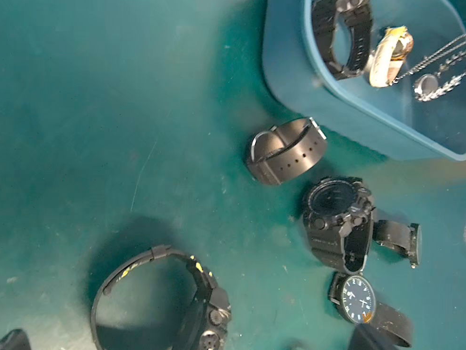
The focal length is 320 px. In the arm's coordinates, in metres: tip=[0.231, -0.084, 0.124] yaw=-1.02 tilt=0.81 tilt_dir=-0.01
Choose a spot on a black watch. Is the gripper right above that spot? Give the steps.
Black watch: at (351, 292)
Where the gripper would land: (100, 264)
Error right in the image ≈ 0.214 m
Error up in the image ≈ -0.038 m
Image right, in the arm's axes = (cos(yaw), sin(yaw)) = (cos(-1.02), sin(-1.02)) = (0.523, -0.852)
Image up, in the arm's axes = (-sin(yaw), cos(yaw)) = (0.852, 0.523)
Move = error right × image right + error up × image up = 0.214 × (0.523, -0.852) + (-0.038) × (0.852, 0.523) = (0.080, -0.202) m
Goal = tip + move = (0.231, -0.084) + (0.080, -0.202) = (0.311, -0.286) m
Length of the move = √(0.080² + (-0.202)²) = 0.217 m
Lined up (within 0.02 m)? 0.217 ≥ 0.02, so no
